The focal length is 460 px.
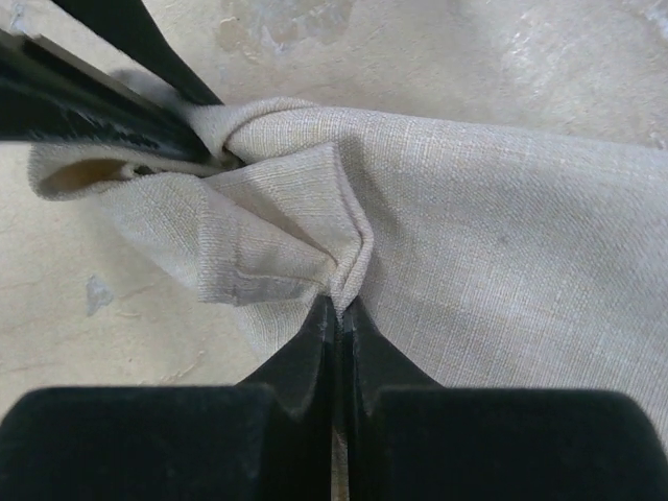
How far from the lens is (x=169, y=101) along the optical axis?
14.3 cm

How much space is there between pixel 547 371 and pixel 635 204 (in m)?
0.053

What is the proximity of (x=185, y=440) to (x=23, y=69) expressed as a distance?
0.095 m

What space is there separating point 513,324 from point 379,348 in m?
0.060

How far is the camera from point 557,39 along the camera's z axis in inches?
5.51

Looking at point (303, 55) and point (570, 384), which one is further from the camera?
point (303, 55)

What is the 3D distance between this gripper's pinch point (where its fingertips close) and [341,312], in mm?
24

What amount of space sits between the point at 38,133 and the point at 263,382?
0.246 ft

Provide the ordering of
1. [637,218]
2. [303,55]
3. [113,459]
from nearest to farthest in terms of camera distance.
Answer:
[113,459] → [637,218] → [303,55]

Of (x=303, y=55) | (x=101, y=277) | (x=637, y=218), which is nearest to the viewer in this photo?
(x=637, y=218)

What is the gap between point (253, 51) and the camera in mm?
180

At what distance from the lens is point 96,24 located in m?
0.097

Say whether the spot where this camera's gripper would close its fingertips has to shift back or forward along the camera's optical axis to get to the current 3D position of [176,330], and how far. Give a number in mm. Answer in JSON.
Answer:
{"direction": "forward", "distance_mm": 38}

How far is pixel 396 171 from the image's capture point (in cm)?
13.2

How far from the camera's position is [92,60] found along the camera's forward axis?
21.2 cm

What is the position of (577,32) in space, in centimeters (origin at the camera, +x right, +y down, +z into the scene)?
(7.5, -6.7, 13.8)

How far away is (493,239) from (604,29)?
73 mm

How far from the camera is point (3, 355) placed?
0.226 metres

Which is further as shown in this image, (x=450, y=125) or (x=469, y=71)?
(x=469, y=71)

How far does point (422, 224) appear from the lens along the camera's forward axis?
5.53 inches

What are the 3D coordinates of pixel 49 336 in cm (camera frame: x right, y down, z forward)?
(-13.4, 4.1, 21.4)

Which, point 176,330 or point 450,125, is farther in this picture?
point 176,330

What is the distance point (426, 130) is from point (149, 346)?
0.144 metres

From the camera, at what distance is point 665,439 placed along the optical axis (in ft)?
0.399

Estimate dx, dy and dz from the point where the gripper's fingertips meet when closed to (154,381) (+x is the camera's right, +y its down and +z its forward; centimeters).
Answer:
(-7.7, 3.7, 4.1)

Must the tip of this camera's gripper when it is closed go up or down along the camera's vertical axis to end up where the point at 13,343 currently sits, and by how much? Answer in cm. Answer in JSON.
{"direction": "down", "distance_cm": 2.8}

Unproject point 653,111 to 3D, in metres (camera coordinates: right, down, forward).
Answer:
(0.094, -0.041, 0.130)
